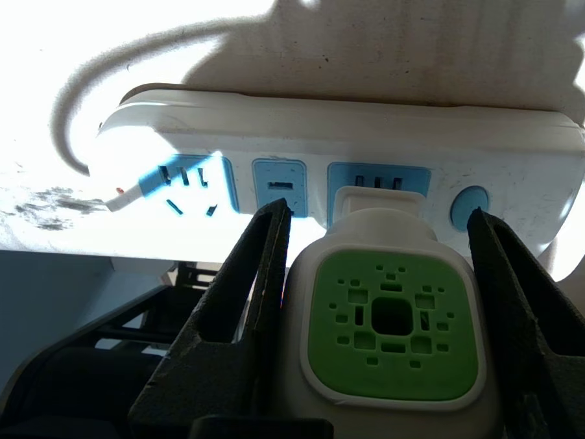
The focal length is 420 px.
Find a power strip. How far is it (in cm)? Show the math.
Location: (205, 153)
Endpoints: (90, 169), (574, 197)
Size in pixels = √((574 - 90)² + (197 - 169)²) = 485 px
Physical size ≈ 17.6 cm
Depth = focal length × physical size / size in pixels = 420 × 17.6 / 485 = 15.2 cm
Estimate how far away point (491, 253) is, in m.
0.097
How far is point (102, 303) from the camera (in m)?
1.018
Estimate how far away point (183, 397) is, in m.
0.062
